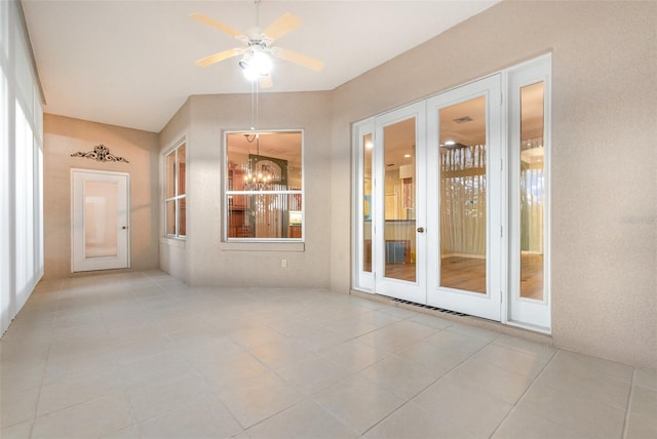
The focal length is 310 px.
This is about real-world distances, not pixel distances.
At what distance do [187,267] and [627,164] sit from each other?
5.57 m

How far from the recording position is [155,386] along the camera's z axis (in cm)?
196

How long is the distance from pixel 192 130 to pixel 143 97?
101cm

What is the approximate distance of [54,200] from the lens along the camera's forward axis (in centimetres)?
582

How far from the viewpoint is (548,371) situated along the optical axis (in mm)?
2119

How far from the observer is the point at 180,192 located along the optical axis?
236 inches

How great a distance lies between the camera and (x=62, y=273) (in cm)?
586

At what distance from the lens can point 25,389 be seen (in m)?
1.92

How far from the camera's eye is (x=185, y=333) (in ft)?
9.44

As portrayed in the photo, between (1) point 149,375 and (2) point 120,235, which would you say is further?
(2) point 120,235

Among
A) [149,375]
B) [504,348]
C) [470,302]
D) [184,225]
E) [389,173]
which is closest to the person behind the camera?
[149,375]

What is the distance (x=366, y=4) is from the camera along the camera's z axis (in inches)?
113

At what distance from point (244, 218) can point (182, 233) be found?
162cm

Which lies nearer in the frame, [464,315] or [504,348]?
[504,348]

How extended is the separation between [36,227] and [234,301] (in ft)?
9.85

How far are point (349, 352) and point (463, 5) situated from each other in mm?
3287

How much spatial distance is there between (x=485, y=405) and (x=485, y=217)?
1834 millimetres

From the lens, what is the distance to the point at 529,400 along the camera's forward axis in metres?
1.79

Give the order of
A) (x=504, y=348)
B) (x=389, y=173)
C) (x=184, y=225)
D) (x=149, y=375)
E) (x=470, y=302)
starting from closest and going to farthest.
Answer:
(x=149, y=375), (x=504, y=348), (x=470, y=302), (x=389, y=173), (x=184, y=225)

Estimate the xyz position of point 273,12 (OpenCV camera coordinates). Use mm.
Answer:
(-533, -2009, 2969)

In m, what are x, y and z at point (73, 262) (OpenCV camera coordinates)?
(-5.01, 0.84, 6.00)

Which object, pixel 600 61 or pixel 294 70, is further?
pixel 294 70

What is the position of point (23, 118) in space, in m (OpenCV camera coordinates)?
(-3.46, -1.14, 3.46)
